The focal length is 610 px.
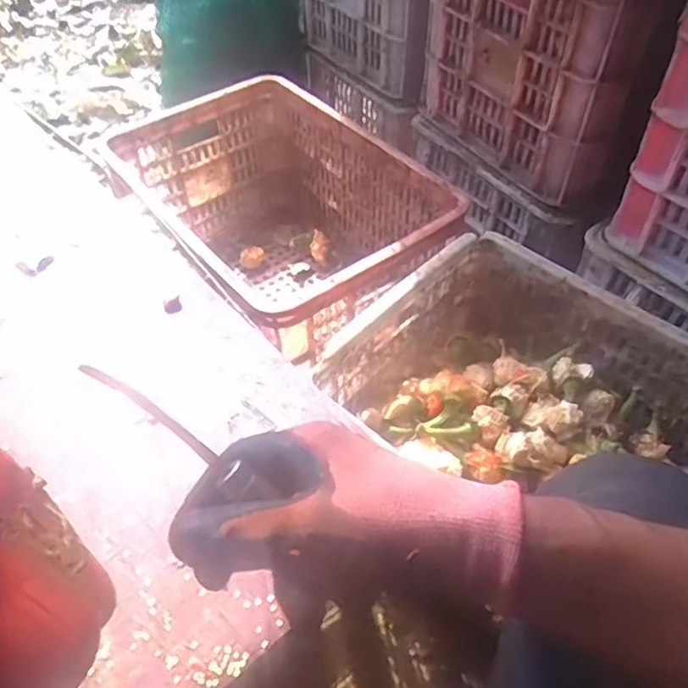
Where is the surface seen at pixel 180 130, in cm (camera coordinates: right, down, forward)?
(-28.4, -37.2, 106.9)

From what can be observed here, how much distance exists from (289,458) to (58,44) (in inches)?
82.00

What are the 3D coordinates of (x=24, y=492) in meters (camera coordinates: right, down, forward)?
(-0.143, 0.067, 0.275)

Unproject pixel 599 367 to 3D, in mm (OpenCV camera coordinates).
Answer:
(329, 30, 788)

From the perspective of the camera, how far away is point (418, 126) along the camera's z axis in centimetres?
100.2

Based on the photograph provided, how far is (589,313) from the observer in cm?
74.6

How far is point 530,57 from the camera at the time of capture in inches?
30.21

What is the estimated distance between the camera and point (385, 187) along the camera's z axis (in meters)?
0.99

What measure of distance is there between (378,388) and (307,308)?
0.496 ft

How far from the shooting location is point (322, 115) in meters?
1.02

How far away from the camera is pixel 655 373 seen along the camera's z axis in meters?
0.73

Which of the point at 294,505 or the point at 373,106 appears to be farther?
the point at 373,106

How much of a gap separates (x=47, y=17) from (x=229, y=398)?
2.06 meters

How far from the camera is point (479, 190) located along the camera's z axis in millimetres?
936

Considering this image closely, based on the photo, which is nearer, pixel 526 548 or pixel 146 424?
pixel 526 548

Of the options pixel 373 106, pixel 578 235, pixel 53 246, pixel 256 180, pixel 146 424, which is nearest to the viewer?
pixel 146 424

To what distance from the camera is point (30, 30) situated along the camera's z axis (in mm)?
1948

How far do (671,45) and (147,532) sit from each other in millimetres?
668

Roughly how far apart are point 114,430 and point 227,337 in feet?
0.44

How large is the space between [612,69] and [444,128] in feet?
1.05

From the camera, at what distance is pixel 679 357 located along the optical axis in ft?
2.27

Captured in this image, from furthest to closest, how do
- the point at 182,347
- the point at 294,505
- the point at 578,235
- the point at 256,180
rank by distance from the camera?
1. the point at 256,180
2. the point at 578,235
3. the point at 182,347
4. the point at 294,505

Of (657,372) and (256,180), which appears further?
(256,180)
